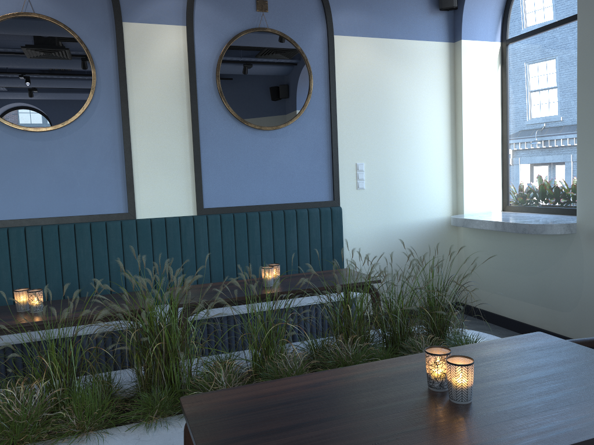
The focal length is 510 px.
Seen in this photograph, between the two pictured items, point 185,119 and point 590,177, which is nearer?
point 590,177

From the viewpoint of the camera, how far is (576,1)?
169 inches

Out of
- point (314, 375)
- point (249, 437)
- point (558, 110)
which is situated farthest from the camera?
point (558, 110)

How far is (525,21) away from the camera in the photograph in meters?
4.82

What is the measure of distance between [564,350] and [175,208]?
10.2 feet

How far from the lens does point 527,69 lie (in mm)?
4833

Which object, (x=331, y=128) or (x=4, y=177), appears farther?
(x=331, y=128)

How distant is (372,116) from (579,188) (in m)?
1.84

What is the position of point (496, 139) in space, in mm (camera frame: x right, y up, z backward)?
(2003, 829, -5157)

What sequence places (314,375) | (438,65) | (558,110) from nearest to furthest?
(314,375)
(558,110)
(438,65)

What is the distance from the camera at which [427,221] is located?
506cm

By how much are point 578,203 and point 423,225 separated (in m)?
1.49

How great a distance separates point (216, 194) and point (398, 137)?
1826 mm

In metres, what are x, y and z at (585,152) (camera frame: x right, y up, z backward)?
(2.10, 0.51, -3.75)

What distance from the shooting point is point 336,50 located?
461cm

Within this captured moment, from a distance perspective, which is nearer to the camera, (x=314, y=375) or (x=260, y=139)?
(x=314, y=375)

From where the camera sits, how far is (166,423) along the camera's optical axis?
2.03 meters

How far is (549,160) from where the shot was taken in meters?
4.67

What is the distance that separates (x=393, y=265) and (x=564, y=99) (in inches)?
82.3

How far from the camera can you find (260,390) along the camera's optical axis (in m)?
1.62

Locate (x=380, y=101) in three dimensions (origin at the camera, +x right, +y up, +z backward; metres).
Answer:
(0.78, 1.13, -4.79)

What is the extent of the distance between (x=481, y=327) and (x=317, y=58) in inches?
112

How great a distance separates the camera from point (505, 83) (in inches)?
200
